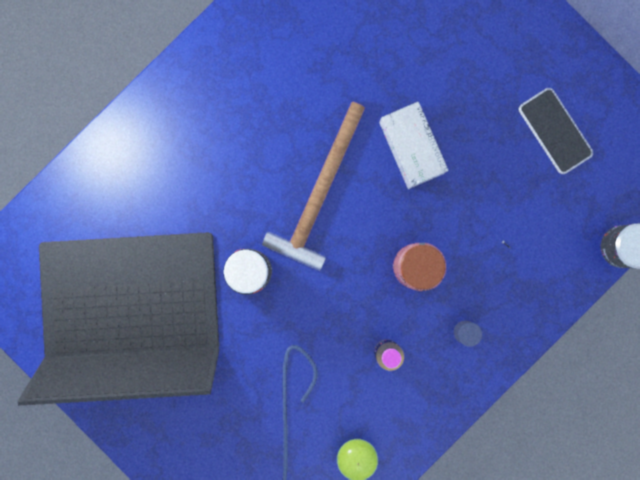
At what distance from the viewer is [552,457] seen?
8.383 feet

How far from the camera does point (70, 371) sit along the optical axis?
1.824 meters

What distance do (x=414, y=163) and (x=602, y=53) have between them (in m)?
0.398

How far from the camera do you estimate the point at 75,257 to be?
6.228ft

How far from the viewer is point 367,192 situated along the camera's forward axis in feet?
6.272

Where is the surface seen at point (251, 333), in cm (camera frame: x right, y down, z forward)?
(-12.0, 16.4, 190.8)

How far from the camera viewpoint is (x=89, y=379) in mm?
1785

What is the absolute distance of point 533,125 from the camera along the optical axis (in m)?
1.905

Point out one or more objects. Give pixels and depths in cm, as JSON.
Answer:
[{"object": "cylinder", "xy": [467, 333], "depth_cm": 184.4}, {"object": "bottle", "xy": [389, 354], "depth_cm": 178.5}]

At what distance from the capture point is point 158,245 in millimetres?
1898

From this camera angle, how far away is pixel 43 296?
1897 mm

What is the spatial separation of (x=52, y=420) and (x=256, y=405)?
84.3 cm

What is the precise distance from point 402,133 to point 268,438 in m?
0.578

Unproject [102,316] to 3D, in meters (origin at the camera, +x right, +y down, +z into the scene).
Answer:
(-0.378, 0.133, 1.895)

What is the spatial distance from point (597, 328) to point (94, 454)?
3.993 ft
